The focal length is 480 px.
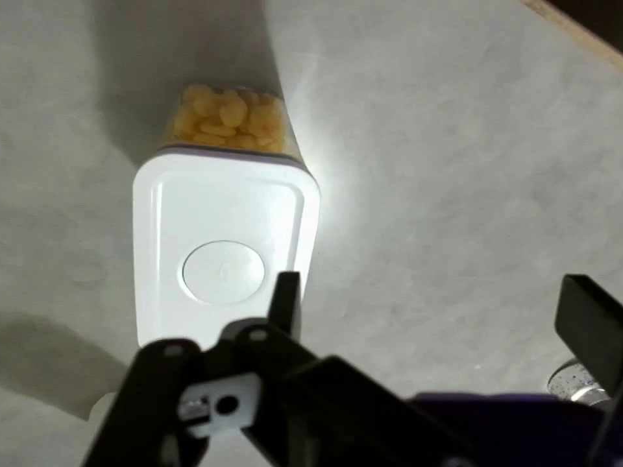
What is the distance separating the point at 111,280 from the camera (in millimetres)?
494

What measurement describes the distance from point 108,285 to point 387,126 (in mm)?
319

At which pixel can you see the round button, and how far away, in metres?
(224, 272), 0.300 metres

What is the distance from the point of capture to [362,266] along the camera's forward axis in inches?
20.56

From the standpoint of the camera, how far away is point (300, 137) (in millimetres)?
433

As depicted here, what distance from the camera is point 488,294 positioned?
57.1cm

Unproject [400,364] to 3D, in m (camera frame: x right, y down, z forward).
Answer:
(0.117, 0.172, 0.618)

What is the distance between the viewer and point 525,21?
0.397 meters

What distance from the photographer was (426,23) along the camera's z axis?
390 millimetres

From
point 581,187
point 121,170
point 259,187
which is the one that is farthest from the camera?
point 581,187

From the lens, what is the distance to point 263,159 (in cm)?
26.7

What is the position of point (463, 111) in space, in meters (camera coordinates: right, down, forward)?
(0.142, -0.115, 0.438)

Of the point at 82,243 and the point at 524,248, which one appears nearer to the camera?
the point at 82,243

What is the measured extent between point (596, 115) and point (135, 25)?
1.388 feet

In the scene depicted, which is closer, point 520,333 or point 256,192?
point 256,192

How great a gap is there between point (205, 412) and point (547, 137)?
0.459 m

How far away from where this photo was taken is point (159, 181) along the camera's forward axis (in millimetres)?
262

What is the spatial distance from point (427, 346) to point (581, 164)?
0.286 m
